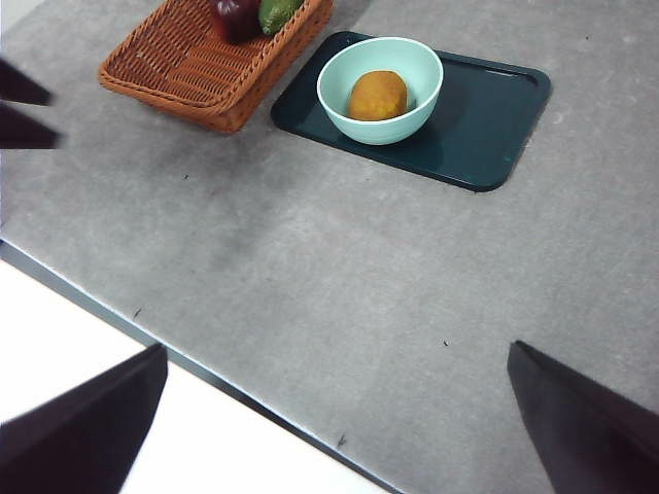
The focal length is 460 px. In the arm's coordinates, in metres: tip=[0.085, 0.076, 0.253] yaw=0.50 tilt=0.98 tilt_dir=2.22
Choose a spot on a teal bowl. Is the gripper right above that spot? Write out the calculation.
Teal bowl: pixel (410, 59)
Going straight down, the gripper lands at: (413, 481)
Error right in the picture: about 0.034 m
Error up in the picture: about 0.377 m
Picture right, in the arm's axes = (cos(yaw), sin(yaw)) = (cos(0.50), sin(0.50)) = (0.878, 0.479)
Picture up, in the arm's axes = (-sin(yaw), cos(yaw)) = (-0.479, 0.878)
Move = error right * picture right + error up * picture up = 0.034 * (0.878, 0.479) + 0.377 * (-0.479, 0.878) = (-0.151, 0.347) m
Target = tip + move = (0.085, 0.076) + (-0.151, 0.347) = (-0.066, 0.423) m
Distance to move = sqrt((-0.151)^2 + 0.347^2) = 0.378 m
Lined up (within 0.02 m)? 0.378 >= 0.02, so no
